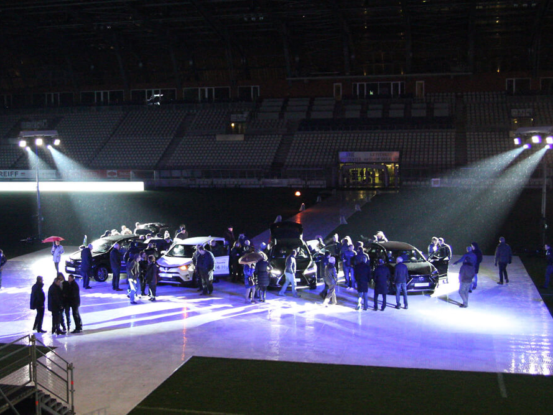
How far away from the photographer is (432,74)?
55005mm

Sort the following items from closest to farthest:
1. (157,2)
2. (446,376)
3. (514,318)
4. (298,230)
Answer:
(446,376) → (514,318) → (298,230) → (157,2)

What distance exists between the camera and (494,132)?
170ft

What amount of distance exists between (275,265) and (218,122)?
42368mm

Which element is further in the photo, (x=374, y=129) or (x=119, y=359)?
(x=374, y=129)

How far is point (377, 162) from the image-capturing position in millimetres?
48907

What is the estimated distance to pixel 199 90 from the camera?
6109cm

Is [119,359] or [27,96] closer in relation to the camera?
[119,359]

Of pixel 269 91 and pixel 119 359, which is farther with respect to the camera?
pixel 269 91

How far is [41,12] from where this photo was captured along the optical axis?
158 ft

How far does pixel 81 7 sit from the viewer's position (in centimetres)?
4746

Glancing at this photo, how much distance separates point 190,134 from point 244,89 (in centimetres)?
764

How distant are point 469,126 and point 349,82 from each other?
12.5 m

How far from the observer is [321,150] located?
52.0 meters

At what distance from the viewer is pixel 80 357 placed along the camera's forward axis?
1135 centimetres

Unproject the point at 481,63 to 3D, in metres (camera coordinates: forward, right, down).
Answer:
(54.76, 19.11, -13.42)

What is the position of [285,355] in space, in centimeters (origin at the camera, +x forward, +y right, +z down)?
(1145, 18, 291)

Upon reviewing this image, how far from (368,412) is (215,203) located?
29570mm

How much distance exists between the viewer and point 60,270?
65.7 feet

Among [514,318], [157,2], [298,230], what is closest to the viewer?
[514,318]

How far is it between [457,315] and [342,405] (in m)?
6.06

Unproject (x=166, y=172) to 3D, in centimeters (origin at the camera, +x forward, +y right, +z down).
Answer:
(5230, -994, -320)

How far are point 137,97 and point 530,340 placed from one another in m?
56.1
